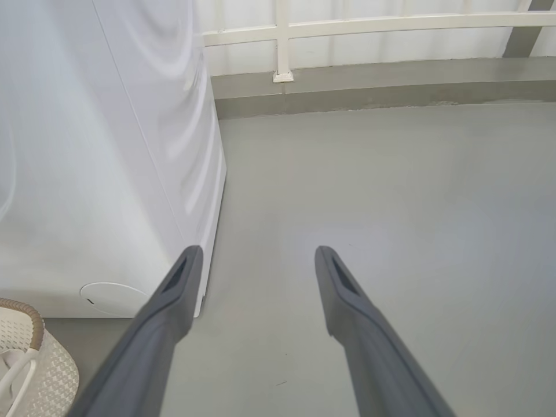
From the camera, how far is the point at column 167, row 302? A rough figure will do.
68 millimeters

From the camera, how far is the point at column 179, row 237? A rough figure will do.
360 millimeters

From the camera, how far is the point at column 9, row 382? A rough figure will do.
248 millimeters

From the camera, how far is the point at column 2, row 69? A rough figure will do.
172 millimeters

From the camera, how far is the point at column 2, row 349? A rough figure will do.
403 millimeters

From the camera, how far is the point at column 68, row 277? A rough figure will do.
349 millimeters

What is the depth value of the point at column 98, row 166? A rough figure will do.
232 millimeters

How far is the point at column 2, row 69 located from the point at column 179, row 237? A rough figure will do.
241 millimeters

